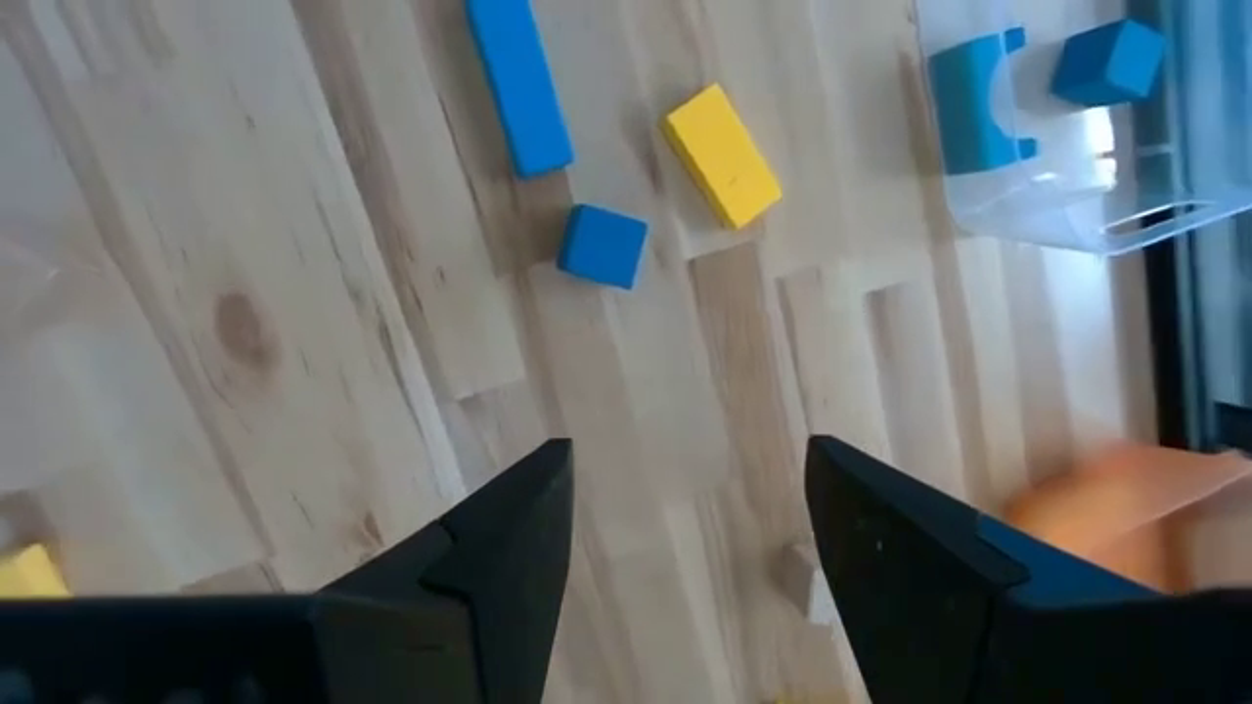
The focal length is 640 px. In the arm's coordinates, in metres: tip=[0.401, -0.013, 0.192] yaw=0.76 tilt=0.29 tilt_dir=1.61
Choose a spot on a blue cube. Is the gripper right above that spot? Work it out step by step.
Blue cube: pixel (601, 247)
Where the gripper would land: (578, 335)
Offset right in the picture ≈ 0.007 m
Offset up in the picture ≈ 0.040 m
Picture right, in the arm's axes = (cos(yaw), sin(yaw)) = (cos(0.76), sin(0.76)) = (0.725, 0.689)
Picture up, in the arm's axes = (-sin(yaw), cos(yaw)) = (-0.689, 0.725)
Move = offset right × picture right + offset up × picture up = 0.007 × (0.725, 0.689) + 0.040 × (-0.689, 0.725) = (-0.022, 0.034) m
New position = tip + move = (0.401, -0.013) + (-0.022, 0.034) = (0.379, 0.021) m
Length of the move = √((-0.022)² + 0.034²) = 0.040 m
Lined up (within 0.02 m)? 0.040 ≥ 0.02, so no
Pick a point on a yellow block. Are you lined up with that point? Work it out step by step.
Yellow block: pixel (722, 159)
Where the gripper would land: (578, 335)
Offset right in the picture ≈ 0.065 m
Offset up in the picture ≈ 0.082 m
Picture right, in the arm's axes = (cos(yaw), sin(yaw)) = (cos(0.76), sin(0.76)) = (0.725, 0.689)
Picture up, in the arm's axes = (-sin(yaw), cos(yaw)) = (-0.689, 0.725)
Move = offset right × picture right + offset up × picture up = 0.065 × (0.725, 0.689) + 0.082 × (-0.689, 0.725) = (-0.009, 0.104) m
New position = tip + move = (0.401, -0.013) + (-0.009, 0.104) = (0.392, 0.091) m
Length of the move = √((-0.009)² + 0.104²) = 0.104 m
Lined up (within 0.02 m)? 0.104 ≥ 0.02, so no
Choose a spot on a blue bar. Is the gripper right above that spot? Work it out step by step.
Blue bar: pixel (521, 88)
Where the gripper would land: (578, 335)
Offset right in the picture ≈ -0.026 m
Offset up in the picture ≈ 0.106 m
Picture right, in the arm's axes = (cos(yaw), sin(yaw)) = (cos(0.76), sin(0.76)) = (0.725, 0.689)
Picture up, in the arm's axes = (-sin(yaw), cos(yaw)) = (-0.689, 0.725)
Move = offset right × picture right + offset up × picture up = -0.026 × (0.725, 0.689) + 0.106 × (-0.689, 0.725) = (-0.092, 0.059) m
New position = tip + move = (0.401, -0.013) + (-0.092, 0.059) = (0.309, 0.046) m
Length of the move = √((-0.092)² + 0.059²) = 0.109 m
Lined up (within 0.02 m)? 0.109 ≥ 0.02, so no
